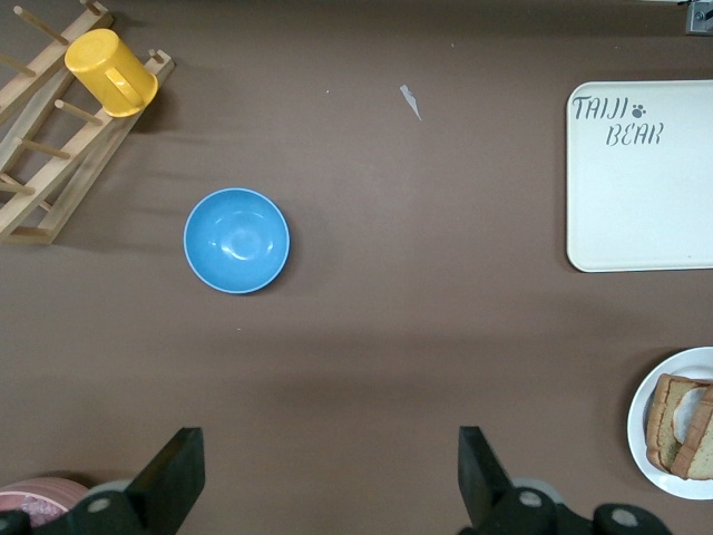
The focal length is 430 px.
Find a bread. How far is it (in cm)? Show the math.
Pixel: (672, 387)
Endpoints: (648, 458), (687, 378)
Apparent span = √((687 - 648)² + (458 - 378)²) = 89 px
True span ≈ 12.5 cm
Distance = focal length · true span / apparent span = 430 · 12.5 / 89 = 60.4 cm
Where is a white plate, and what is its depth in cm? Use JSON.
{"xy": [694, 362], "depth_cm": 60.8}
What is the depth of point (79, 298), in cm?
59.9
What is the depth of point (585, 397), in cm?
62.7
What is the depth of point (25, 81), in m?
0.535
